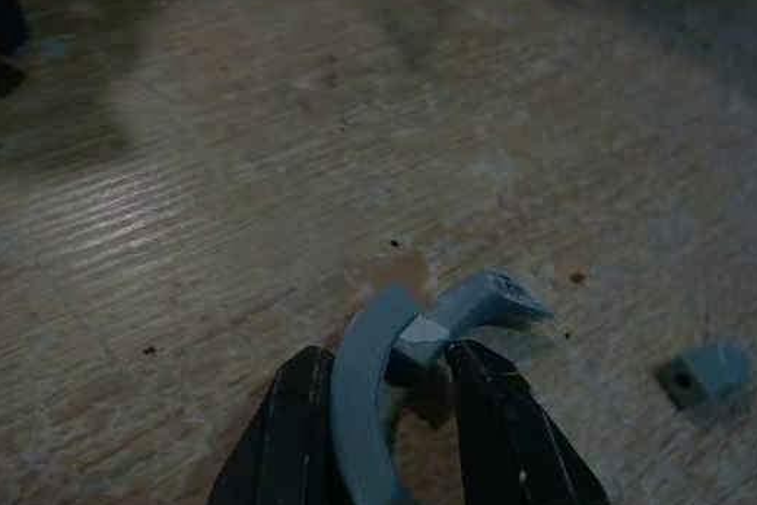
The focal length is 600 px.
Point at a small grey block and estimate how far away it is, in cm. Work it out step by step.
Pixel: (708, 374)
Edges: (667, 393), (746, 354)
Apparent size = sqrt((746 - 667)^2 + (393 - 354)^2) = 88 px
True size ≈ 1.8 cm
Distance = focal length * true size / apparent size = 600 * 1.8 / 88 = 12.3 cm
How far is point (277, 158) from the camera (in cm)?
13.9
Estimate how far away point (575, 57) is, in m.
0.17
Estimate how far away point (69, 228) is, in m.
0.12
